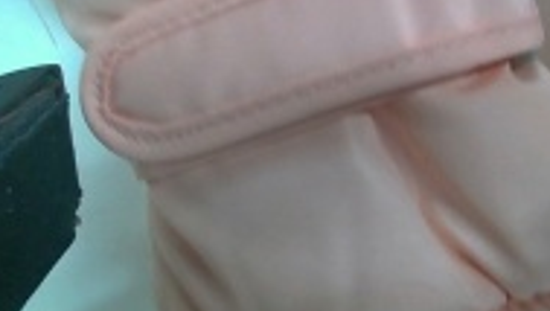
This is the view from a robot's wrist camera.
Along the viewing direction, how far away is point (45, 30)?
1) 0.105 meters 2) 0.163 meters
Answer: 2
From where this photo was taken, how far away is point (403, 210)?
1) 0.050 meters 2) 0.082 meters
Answer: 2
What is the true 3D distance from point (403, 210) to point (432, 233)? In m, please.
Answer: 0.009 meters
How far into the scene is point (312, 62), counting from the camera?
1) 0.146 meters 2) 0.084 meters
Answer: 2
Let me know the depth of point (225, 219).
1) 0.039 meters 2) 0.096 meters 3) 0.151 meters 4) 0.061 meters
Answer: 2
